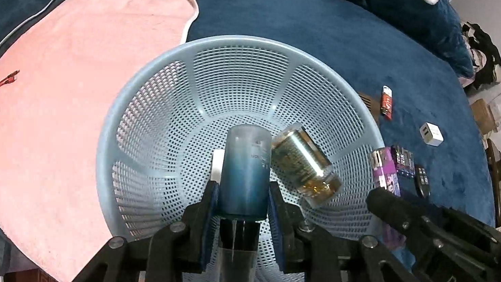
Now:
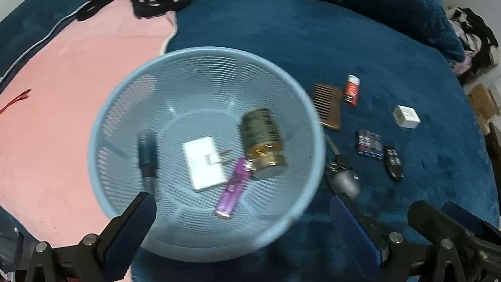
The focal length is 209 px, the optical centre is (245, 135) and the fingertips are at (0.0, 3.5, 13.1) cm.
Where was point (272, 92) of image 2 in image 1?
[326, 101]
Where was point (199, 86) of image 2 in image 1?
[237, 83]
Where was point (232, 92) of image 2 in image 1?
[275, 94]
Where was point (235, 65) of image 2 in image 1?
[286, 64]
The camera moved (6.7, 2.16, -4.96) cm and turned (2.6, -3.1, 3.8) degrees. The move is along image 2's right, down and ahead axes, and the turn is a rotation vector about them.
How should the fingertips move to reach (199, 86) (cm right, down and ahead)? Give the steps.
Match in image 1: (237, 83)
Lens distortion: small
Corrected for the turn = (237, 83) rotated by (-2.6, 3.1, -3.8) degrees = (245, 93)
Shift in x = 245 - 199 = 46 px
Pixels from centre = 245 - 245 = 0 px
Depth = (focal length * move right - pixels from centre * move ahead) / shift = (209 * 6.7 - 0 * (-4.96)) / 46 = (1400.3 - 0) / 46 = 1400.3 / 46 = 30.4 cm
Right of the camera ~ -6.9 cm
Down from the camera ~ -7.3 cm
From the fingertips = (right, down, depth) - fingertips = (-6.9, -7.3, 30.4) - (0.0, 3.5, 13.1) = (-6.9, -10.8, 17.3) cm
Between the fingers? no
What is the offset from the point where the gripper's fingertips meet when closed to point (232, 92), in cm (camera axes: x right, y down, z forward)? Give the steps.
Match in image 1: (275, 94)
Lens distortion: small
Corrected for the turn = (275, 94) rotated by (-2.6, 3.1, -3.8) degrees = (284, 101)
Shift in x = 284 - 232 = 52 px
Pixels from centre = 284 - 245 = 39 px
Depth = (focal length * move right - pixels from centre * move ahead) / shift = (209 * 6.7 - 39 * (-4.96)) / 52 = (1400.3 - (-193.44)) / 52 = 1593.74 / 52 = 30.6 cm
Right of the camera = (x - centre x) * depth / focal length = (232 - 245) * 30.6 / 209 = -1.9 cm
Down from the camera = (y - centre y) * depth / focal length = (92 - 135) * 30.6 / 209 = -6.3 cm
From the fingertips = (right, down, depth) - fingertips = (-1.9, -6.3, 30.6) - (0.0, 3.5, 13.1) = (-1.9, -9.8, 17.5) cm
Between the fingers? no
